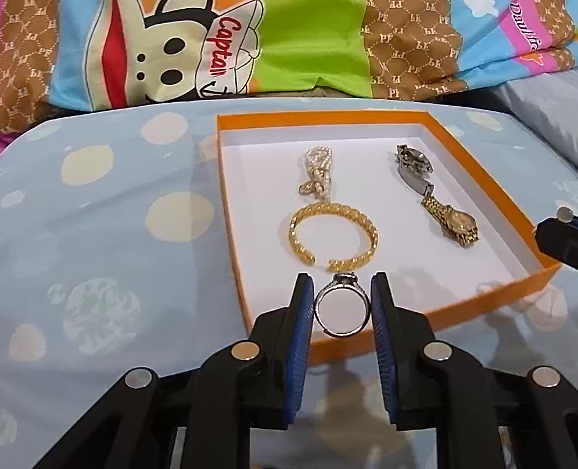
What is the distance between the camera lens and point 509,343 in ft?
0.602

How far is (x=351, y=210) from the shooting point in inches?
9.86

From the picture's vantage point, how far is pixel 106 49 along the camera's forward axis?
12.47 inches

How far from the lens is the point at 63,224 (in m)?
0.224

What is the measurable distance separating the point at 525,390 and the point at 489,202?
235mm

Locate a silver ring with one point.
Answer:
(340,307)

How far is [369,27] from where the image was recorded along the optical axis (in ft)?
1.297

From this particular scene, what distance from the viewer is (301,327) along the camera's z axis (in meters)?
0.092

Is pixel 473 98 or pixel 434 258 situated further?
pixel 473 98

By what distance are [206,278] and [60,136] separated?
237 millimetres

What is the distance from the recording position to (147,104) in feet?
1.210

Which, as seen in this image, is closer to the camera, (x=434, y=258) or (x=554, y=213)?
(x=434, y=258)

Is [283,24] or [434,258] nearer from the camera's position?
[434,258]

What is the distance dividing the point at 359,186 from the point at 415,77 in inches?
9.97

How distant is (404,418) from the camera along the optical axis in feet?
0.210

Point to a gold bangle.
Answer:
(332, 233)

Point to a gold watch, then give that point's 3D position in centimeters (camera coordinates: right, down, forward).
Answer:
(450, 219), at (11.8, -0.9, 24.2)

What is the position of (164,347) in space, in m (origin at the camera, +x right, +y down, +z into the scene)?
(-0.068, 0.062, 0.179)

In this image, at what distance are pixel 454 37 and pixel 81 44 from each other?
0.470 m

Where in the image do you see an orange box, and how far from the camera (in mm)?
(480, 173), 262 mm

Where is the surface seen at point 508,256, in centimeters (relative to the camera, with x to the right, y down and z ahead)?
(16.4, 2.1, 23.4)
